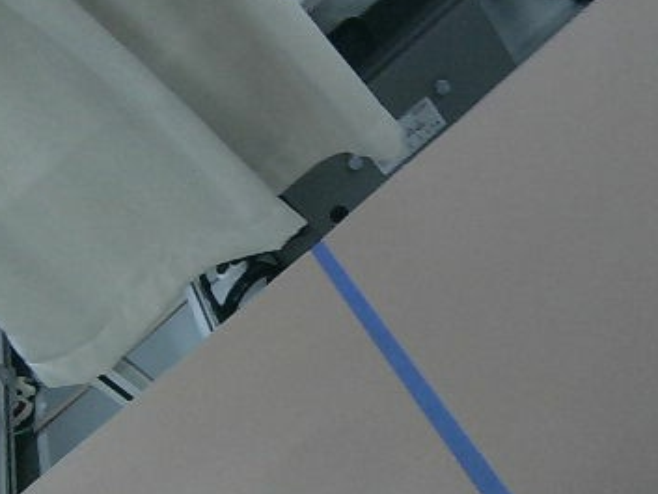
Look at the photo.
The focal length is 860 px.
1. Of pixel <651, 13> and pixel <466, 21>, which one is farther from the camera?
Between pixel <466, 21> and pixel <651, 13>, the more distant from the lens is pixel <466, 21>.
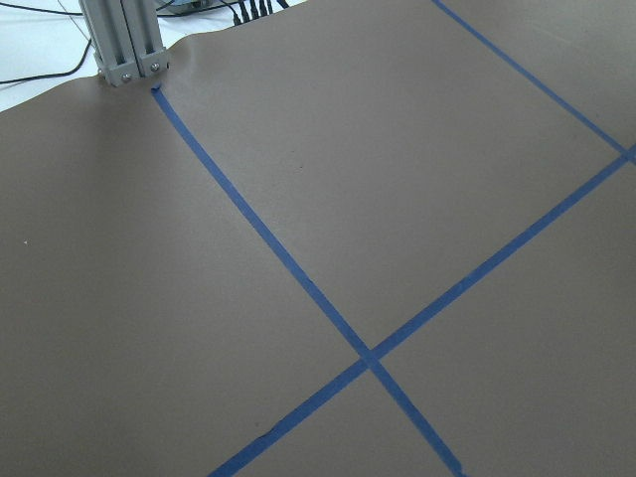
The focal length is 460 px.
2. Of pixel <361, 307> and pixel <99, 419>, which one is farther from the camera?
Between pixel <99, 419> and pixel <361, 307>, the more distant from the lens is pixel <361, 307>.
